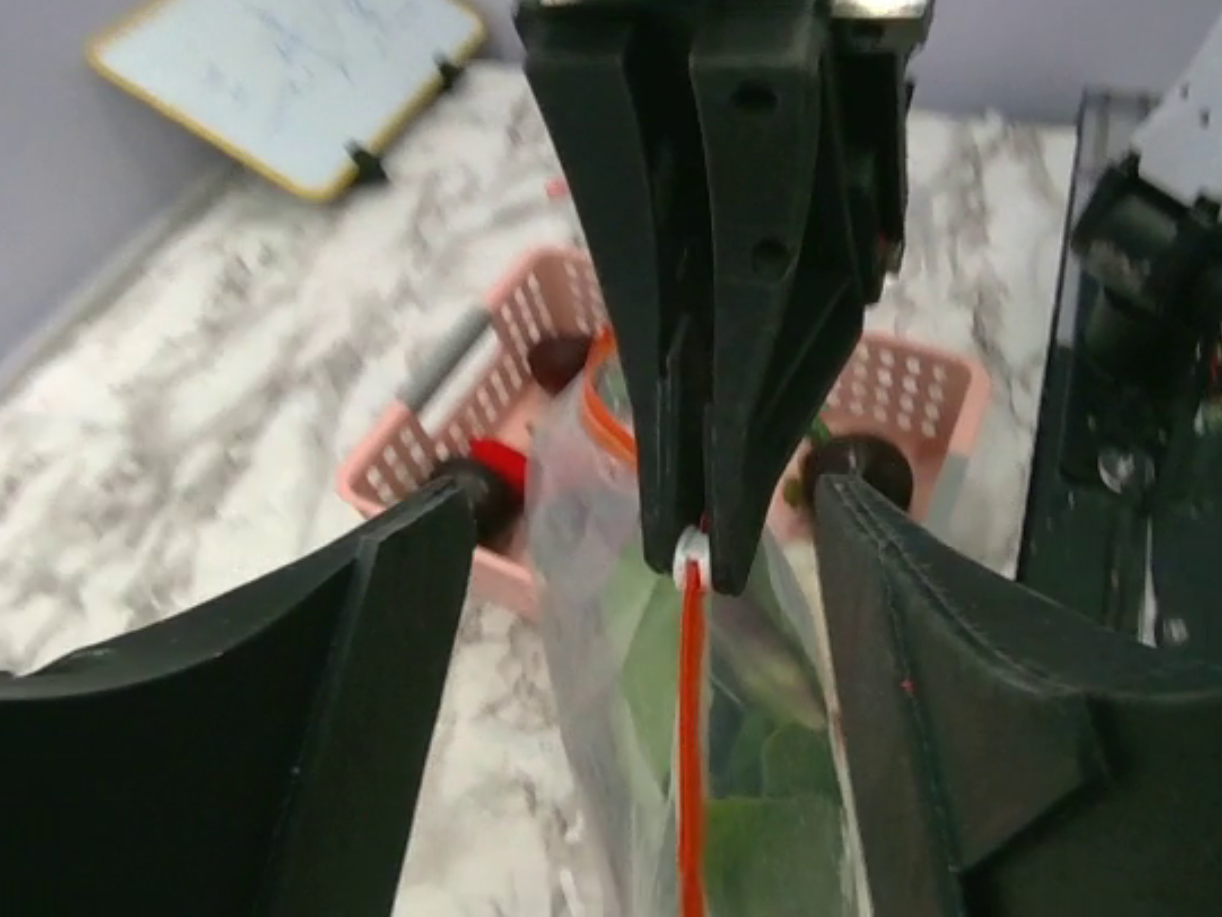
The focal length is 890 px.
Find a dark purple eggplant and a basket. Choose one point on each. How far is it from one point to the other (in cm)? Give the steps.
Dark purple eggplant: at (848, 455), depth ≈ 46.8 cm
Basket: at (913, 396), depth ≈ 50.2 cm
Offset in the image plane ≈ 5.3 cm
Depth offset = 50.2 - 46.8 = 3.4 cm
Straight-line distance = √(offset in the image plane² + depth offset²) = √(5.3² + 3.4²) = 6.3 cm
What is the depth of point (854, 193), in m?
0.191
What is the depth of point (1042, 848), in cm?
6.3
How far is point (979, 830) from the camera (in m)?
0.074
